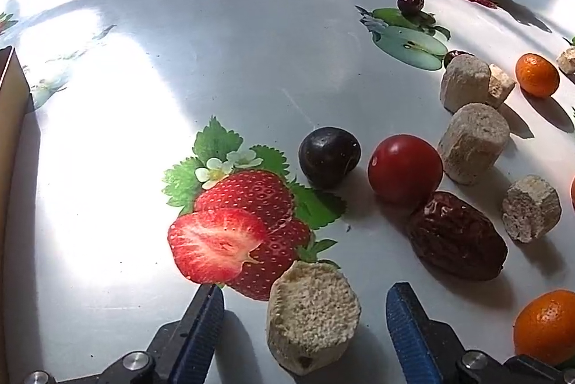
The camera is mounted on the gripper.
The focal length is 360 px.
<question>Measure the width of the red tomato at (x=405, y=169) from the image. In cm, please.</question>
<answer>3.1 cm</answer>
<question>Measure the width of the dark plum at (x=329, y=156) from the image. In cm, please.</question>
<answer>2.4 cm</answer>
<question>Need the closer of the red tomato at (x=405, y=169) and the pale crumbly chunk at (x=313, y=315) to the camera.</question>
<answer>the pale crumbly chunk</answer>
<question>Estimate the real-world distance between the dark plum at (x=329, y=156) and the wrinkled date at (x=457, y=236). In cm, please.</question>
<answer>6.0 cm</answer>
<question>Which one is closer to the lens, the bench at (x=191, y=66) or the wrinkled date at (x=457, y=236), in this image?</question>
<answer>the wrinkled date</answer>
